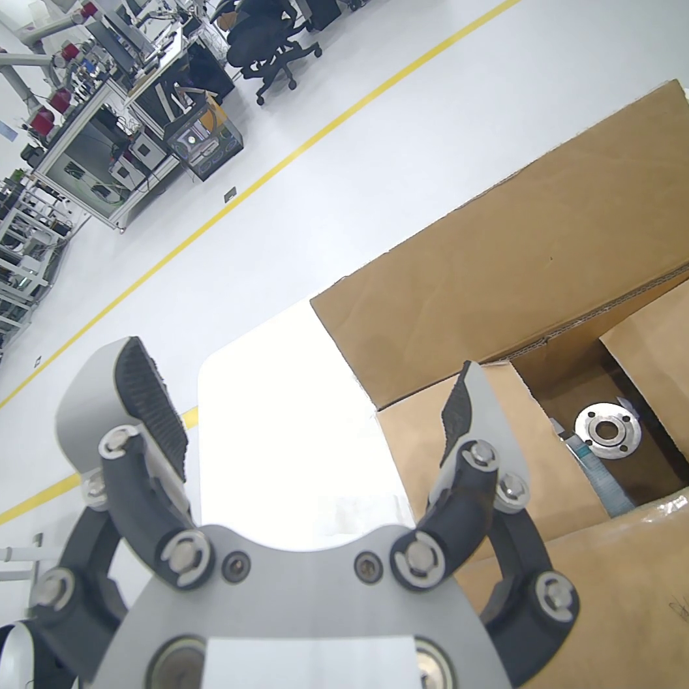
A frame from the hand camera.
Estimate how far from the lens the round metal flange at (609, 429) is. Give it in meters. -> about 0.309 m
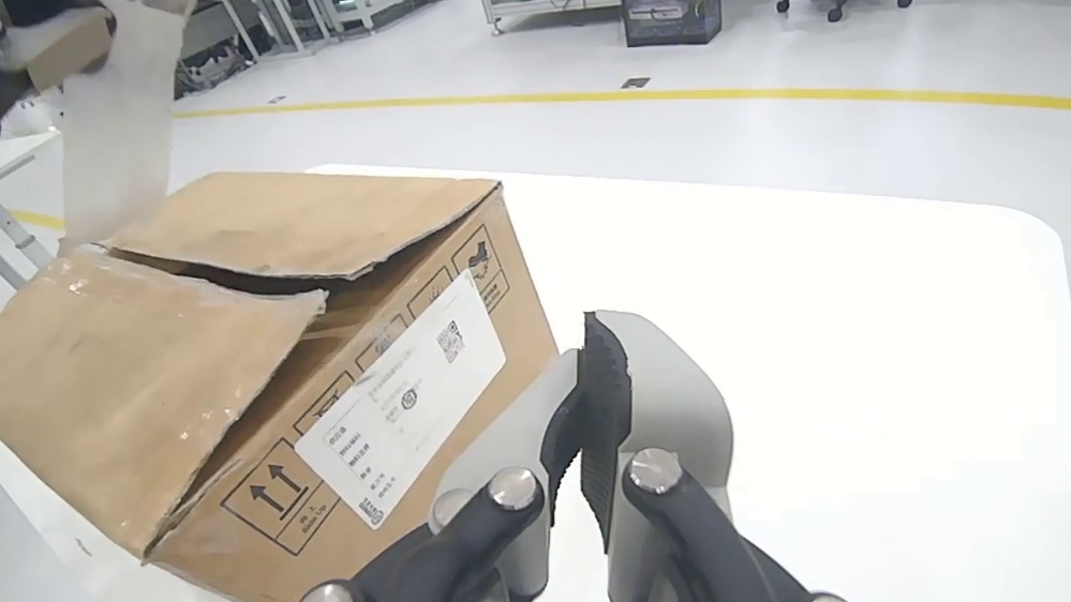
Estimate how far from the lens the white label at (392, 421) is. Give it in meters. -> about 0.266 m
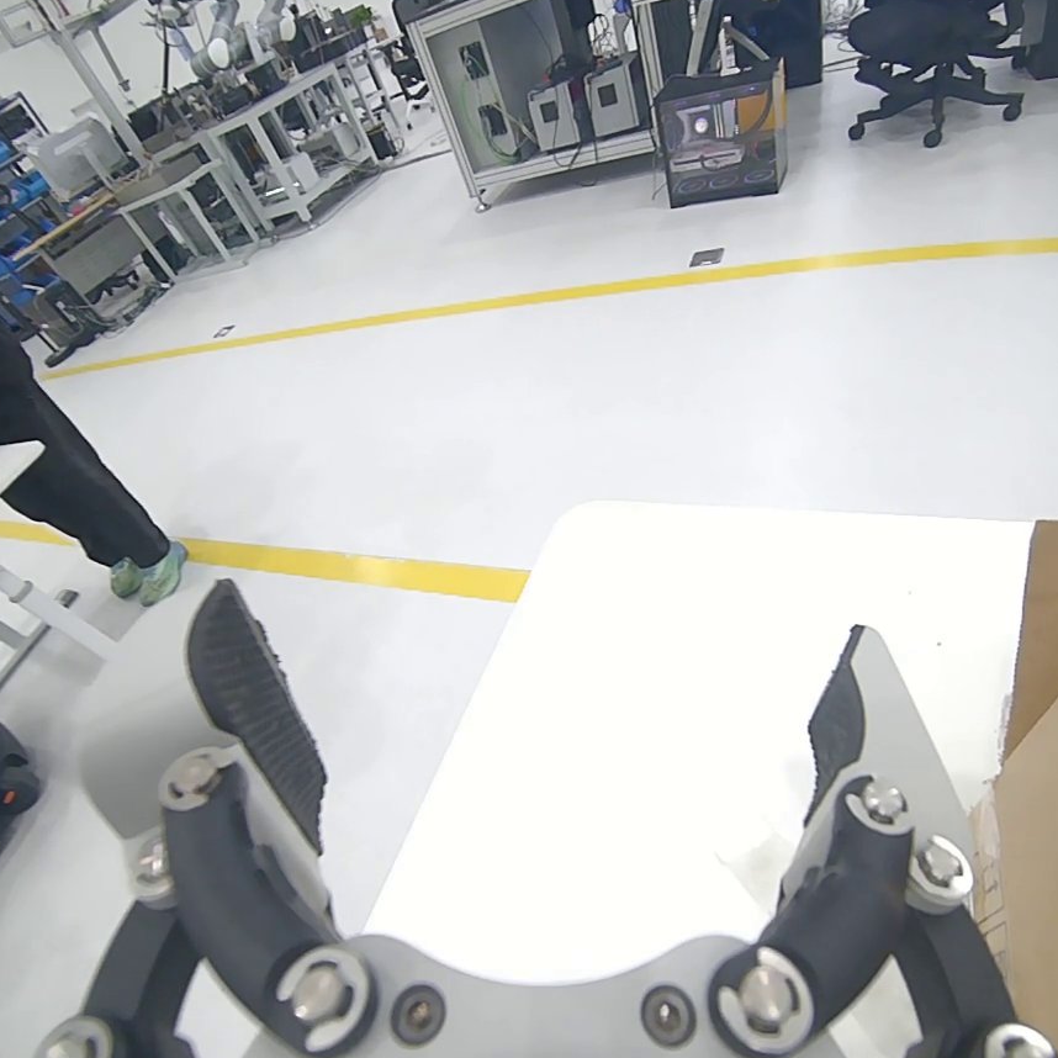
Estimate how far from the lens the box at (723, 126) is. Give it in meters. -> about 2.259 m
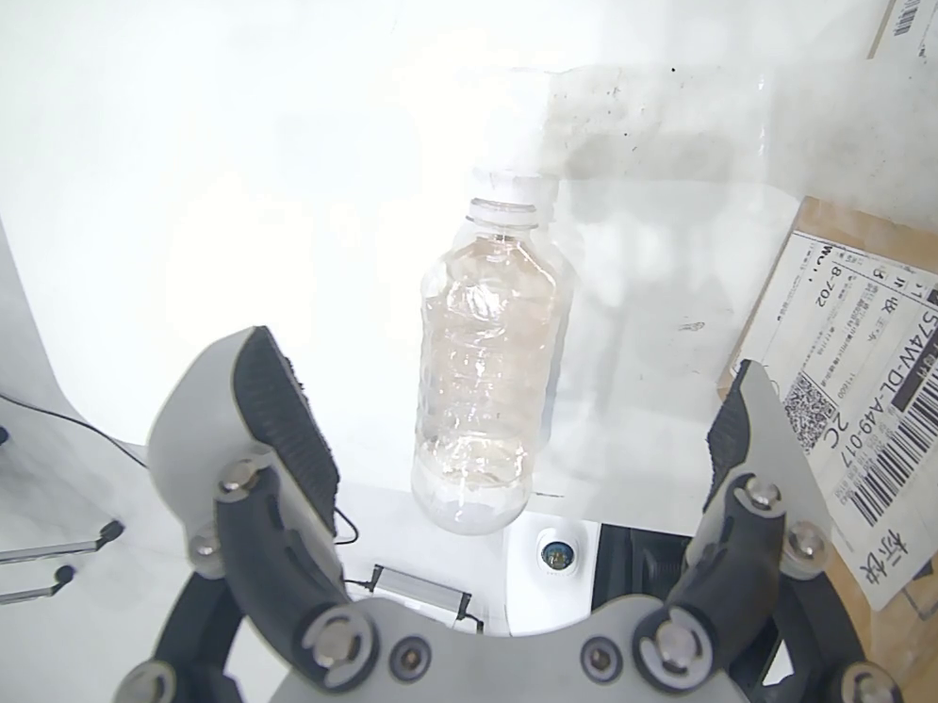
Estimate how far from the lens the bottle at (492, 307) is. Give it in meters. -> about 0.196 m
